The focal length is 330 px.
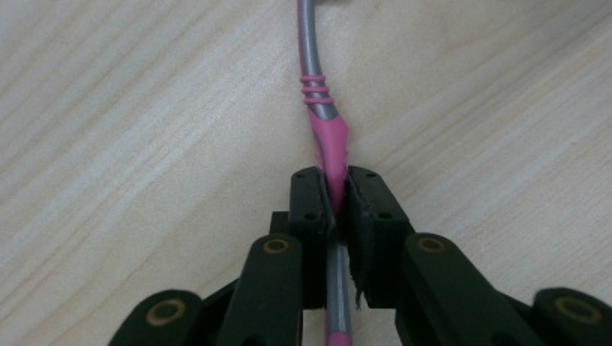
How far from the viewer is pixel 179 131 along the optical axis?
0.111 metres

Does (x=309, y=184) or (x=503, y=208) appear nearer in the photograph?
(x=309, y=184)

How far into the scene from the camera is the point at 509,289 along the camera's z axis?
0.116 metres

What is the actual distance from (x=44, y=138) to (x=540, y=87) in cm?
17.1

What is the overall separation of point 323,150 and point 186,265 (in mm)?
67

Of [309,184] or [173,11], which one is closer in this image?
[309,184]

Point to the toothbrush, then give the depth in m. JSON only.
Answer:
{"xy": [324, 119], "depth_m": 0.088}

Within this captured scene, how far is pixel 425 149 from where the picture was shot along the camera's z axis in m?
0.111

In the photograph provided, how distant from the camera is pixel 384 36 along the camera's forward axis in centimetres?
10.8

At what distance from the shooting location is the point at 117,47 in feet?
0.357

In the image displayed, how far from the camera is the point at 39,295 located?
11.8 centimetres

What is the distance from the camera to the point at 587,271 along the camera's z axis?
0.115 metres

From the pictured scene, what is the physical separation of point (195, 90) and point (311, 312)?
0.267 feet

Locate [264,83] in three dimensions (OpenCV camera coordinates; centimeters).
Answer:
(-1.4, -3.0, 10.9)

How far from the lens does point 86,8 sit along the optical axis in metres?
0.108

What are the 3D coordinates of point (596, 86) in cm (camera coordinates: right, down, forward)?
(9.8, -2.9, 10.9)

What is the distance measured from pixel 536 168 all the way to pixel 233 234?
0.108 meters
